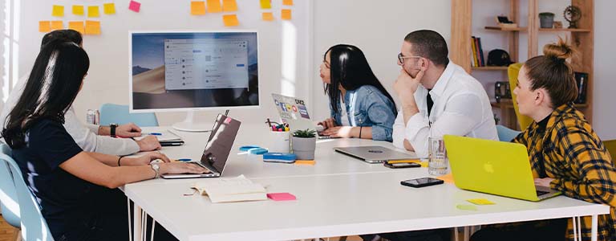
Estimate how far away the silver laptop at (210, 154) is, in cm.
248.0
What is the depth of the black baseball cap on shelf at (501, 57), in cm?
579.3
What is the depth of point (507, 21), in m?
5.781
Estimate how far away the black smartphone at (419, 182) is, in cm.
229.8
